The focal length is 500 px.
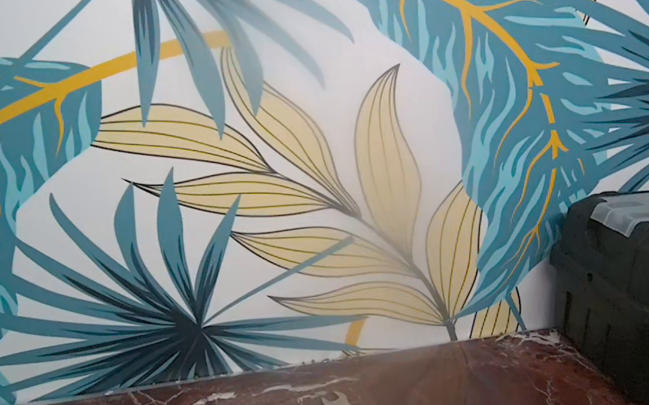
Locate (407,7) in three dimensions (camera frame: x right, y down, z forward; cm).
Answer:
(9.5, -20.6, 61.1)

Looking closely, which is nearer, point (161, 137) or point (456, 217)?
point (161, 137)

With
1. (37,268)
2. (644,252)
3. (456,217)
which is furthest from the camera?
(456,217)

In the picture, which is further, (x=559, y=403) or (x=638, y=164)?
(x=638, y=164)

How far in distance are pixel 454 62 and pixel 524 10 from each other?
4.05 inches

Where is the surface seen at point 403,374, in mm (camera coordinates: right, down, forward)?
(99, 203, 615)

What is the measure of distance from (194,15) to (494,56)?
1.177 feet

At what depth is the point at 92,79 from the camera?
550 millimetres

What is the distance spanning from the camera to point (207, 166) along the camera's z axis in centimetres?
59.5

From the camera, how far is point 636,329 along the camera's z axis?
534 millimetres

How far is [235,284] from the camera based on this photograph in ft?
2.07

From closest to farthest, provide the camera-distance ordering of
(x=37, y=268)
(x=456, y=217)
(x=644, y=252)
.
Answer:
(x=644, y=252), (x=37, y=268), (x=456, y=217)

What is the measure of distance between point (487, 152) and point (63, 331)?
22.58 inches

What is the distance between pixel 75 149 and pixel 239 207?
189 mm

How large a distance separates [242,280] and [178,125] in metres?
0.19

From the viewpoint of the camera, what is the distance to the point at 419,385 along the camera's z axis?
1.943 feet

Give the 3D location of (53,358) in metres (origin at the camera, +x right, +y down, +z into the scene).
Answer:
(-0.333, 0.181, 0.601)

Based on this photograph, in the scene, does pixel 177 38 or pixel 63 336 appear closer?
pixel 177 38

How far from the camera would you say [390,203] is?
657mm

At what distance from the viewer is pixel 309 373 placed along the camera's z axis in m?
0.62

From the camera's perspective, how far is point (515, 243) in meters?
0.71

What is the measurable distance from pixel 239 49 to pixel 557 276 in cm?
49.2

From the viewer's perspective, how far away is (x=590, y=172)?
71.2 cm
